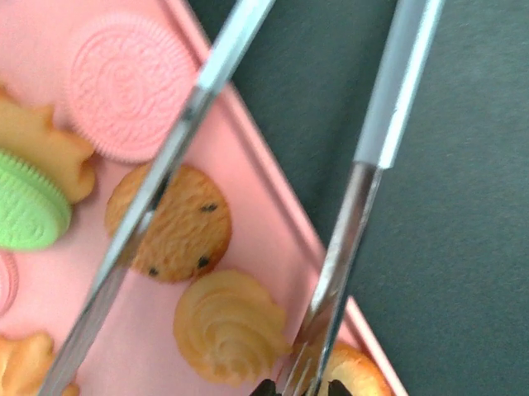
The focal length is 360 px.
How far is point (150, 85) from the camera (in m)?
0.106
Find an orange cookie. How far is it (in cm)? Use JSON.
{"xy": [189, 234], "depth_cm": 11.4}
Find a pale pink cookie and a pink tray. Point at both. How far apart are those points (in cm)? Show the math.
Pale pink cookie: at (131, 66), depth ~ 10.5 cm
Pink tray: at (11, 33), depth ~ 10.9 cm
Offset across the image ~ 4.0 cm
Depth offset = 10.9 - 10.5 = 0.4 cm
Distance = sqrt(offset across the image**2 + depth offset**2) = sqrt(4.0**2 + 0.4**2) = 4.0 cm
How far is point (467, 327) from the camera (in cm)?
12.2
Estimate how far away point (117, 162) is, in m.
0.116
